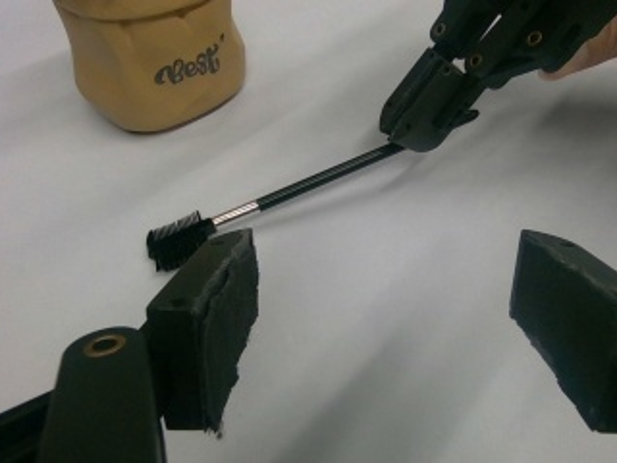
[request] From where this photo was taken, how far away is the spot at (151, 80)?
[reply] 7.9 inches
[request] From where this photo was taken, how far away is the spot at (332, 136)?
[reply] 9.1 inches
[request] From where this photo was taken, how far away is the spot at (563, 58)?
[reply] 5.7 inches
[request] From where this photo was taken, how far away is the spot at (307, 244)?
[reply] 7.6 inches
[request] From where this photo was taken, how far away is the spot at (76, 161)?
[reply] 8.6 inches
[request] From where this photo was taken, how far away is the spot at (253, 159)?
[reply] 8.7 inches
